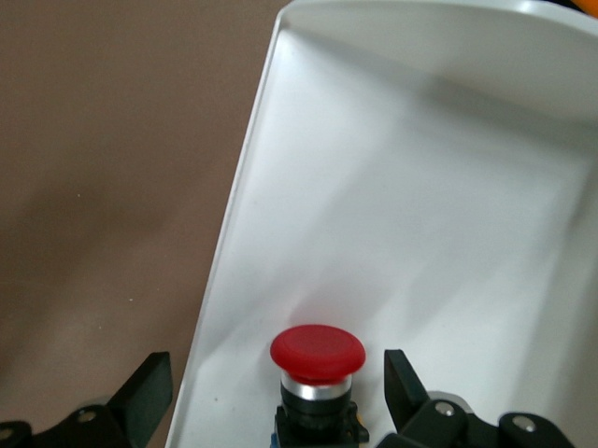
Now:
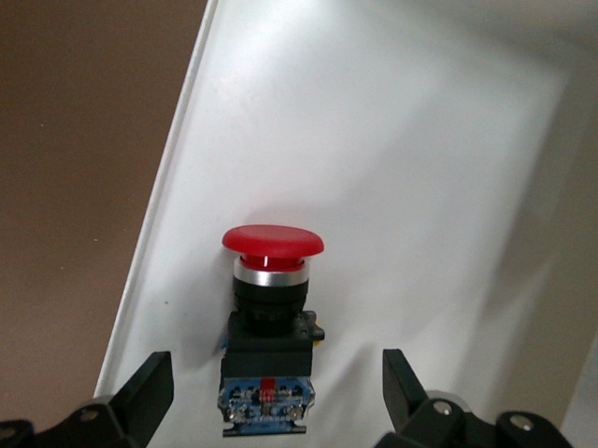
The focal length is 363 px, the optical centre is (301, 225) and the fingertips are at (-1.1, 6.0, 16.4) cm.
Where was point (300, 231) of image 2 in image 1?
[342, 336]
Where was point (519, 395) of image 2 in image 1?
out of view
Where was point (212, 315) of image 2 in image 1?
[257, 407]
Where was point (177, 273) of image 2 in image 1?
[225, 371]
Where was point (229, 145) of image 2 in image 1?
[267, 251]
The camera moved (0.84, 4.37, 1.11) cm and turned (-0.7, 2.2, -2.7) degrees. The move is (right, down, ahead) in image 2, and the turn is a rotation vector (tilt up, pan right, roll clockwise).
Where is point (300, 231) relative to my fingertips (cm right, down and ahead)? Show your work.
Same point in image 1: (342, 336)
Lens distortion: small
Corrected for the turn = (342, 336) rotated by (0.7, -2.2, 2.7) degrees = (323, 332)
Shift in y = 332 - 231 = 101 px
Pixels from centre = 332 - 225 = 107 px
Depth = (focal length × move down - pixels from centre × move ahead) / shift = (363 × 4.37 - 107 × 1.11) / 101 = (1586.31 - 118.77) / 101 = 1467.54 / 101 = 14.5 cm
Right of the camera = (x - centre x) × depth / focal length = (300 - 301) × 14.5 / 363 = 0.0 cm
Down from the camera = (y - centre y) × depth / focal length = (231 - 225) × 14.5 / 363 = 0.2 cm
Offset = (right, down, depth) - fingertips = (0.0, 0.2, 14.5) - (-1.1, 6.0, 16.4) = (1.1, -5.8, -1.9) cm
Would the fingertips close on that exact spot? no
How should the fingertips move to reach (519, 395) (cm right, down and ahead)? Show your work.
Same point in image 1: out of view, so can't triangulate
Estimated depth ≈ 19.4 cm
Right of the camera ≈ 11.9 cm
Down from the camera ≈ 9.2 cm
Offset = (right, down, depth) - fingertips = (11.9, 9.2, 19.4) - (-1.1, 6.0, 16.4) = (13.0, 3.2, 3.0) cm
Would the fingertips close on that exact spot? no
